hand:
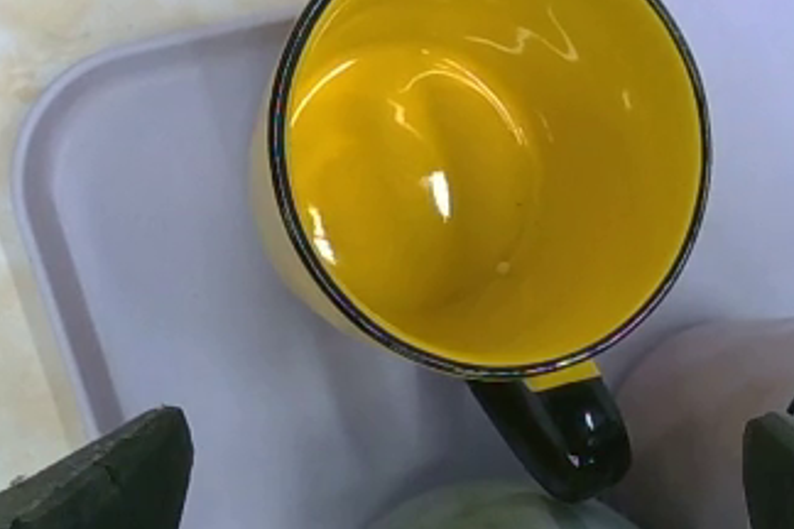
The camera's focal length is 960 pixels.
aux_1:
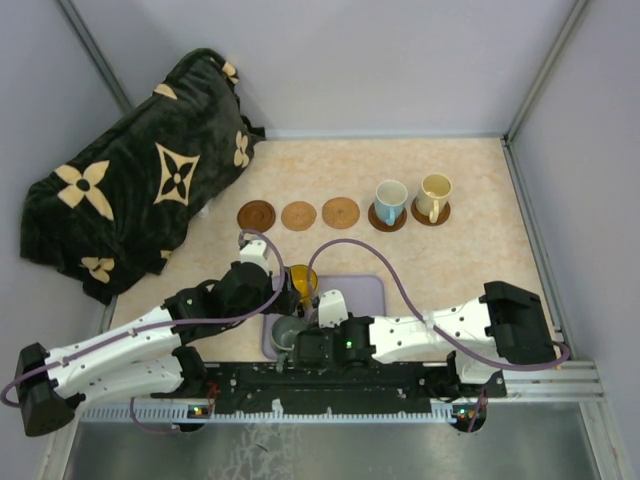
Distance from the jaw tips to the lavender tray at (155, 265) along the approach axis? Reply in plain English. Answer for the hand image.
Around 8.3 cm to go.
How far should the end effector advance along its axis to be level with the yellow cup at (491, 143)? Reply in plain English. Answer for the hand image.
Looks like 12.1 cm.
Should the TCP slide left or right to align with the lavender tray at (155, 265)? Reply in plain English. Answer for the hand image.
Confirmed: left.
